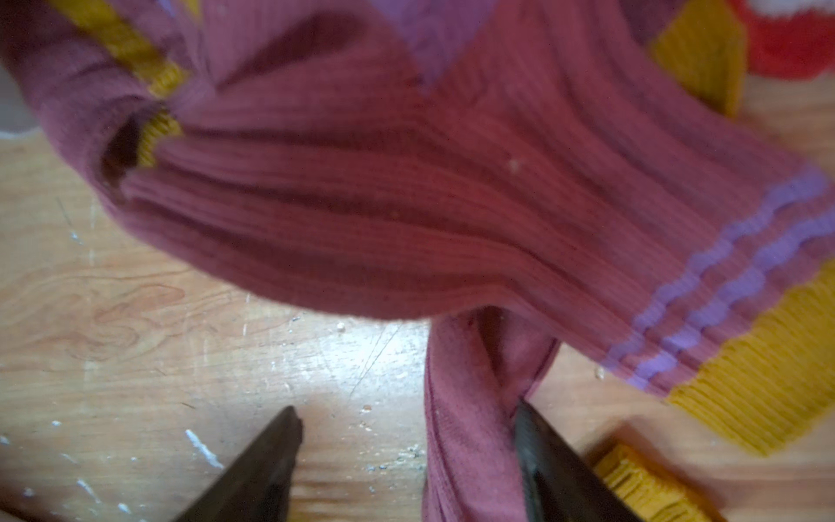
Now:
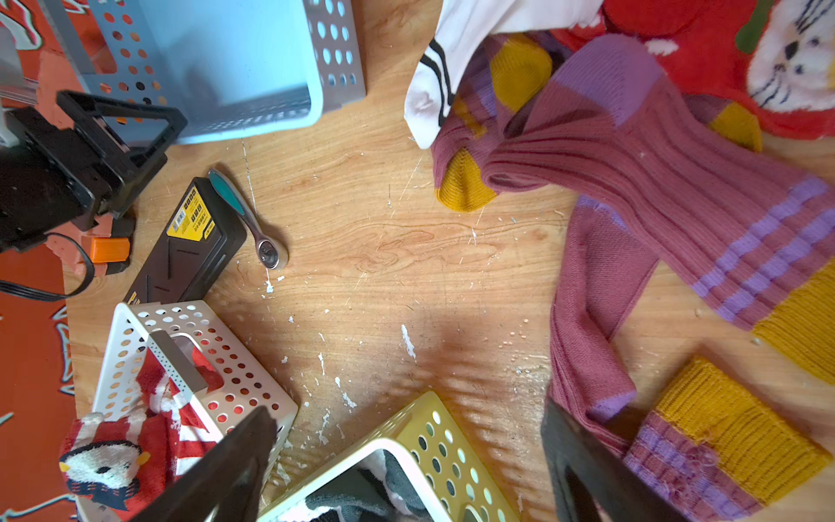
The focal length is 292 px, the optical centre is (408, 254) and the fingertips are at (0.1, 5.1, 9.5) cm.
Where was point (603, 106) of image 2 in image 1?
[374, 3]
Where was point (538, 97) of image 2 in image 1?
out of view
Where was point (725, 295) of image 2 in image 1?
[639, 361]
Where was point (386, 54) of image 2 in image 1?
out of view
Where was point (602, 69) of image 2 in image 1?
out of view
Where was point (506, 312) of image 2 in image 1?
[337, 399]
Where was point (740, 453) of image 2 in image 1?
out of view
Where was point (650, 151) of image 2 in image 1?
[535, 147]
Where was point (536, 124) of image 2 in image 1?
[224, 64]
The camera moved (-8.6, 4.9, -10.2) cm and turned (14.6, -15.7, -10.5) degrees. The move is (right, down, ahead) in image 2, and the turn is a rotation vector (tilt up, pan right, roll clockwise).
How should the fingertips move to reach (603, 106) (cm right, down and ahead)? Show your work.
Same point in image 1: (374, 3)
Lens distortion: small
Without the rotation = (374, 3) rotated by (-14.6, 15.7, 10.5) degrees = (488, 112)
Shift in x = 488 - 603 = -115 px
Pixels from centre = 488 - 408 = 80 px
Depth = (focal length * move right - pixels from centre * move ahead) / shift = (292 * (-8.6) - 80 * (-10.2)) / (-115) = (-2511.2 - (-816)) / (-115) = -1695.2 / (-115) = 14.7 cm
Right of the camera: about 9.8 cm
Down from the camera: about -6.9 cm
Offset = (right, down, depth) - fingertips = (9.8, -6.9, 14.7) - (0.1, 5.1, 9.5) = (9.7, -12.0, 5.2) cm
Would closing now pinch that exact spot? no
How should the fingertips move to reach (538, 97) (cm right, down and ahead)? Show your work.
Same point in image 1: out of view, so can't triangulate
Depth by eye: about 16.6 cm
Right of the camera: about 7.4 cm
Down from the camera: about -8.3 cm
Offset = (right, down, depth) - fingertips = (7.4, -8.3, 16.6) - (0.1, 5.1, 9.5) = (7.3, -13.4, 7.1) cm
Would closing now pinch that exact spot? no
